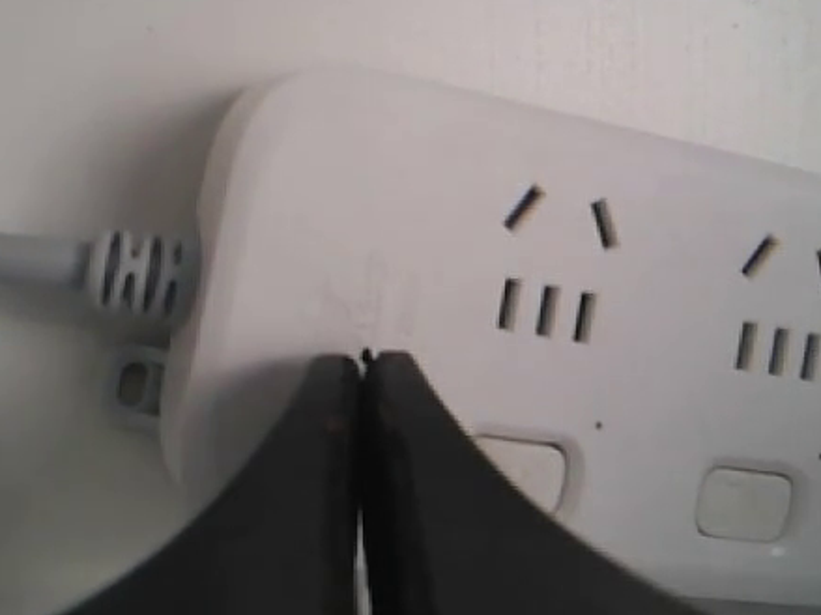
Does aligning the hand with the power strip at (692, 341) involve moving right?
yes
Where is the power strip at (692, 341) vertically relative to where my hand is pointing, in the wrist camera image? Report lengths in meters.
0.004m up
Can you tell how far the power strip at (692, 341) is from the camera? Report lengths in meters.
0.141m
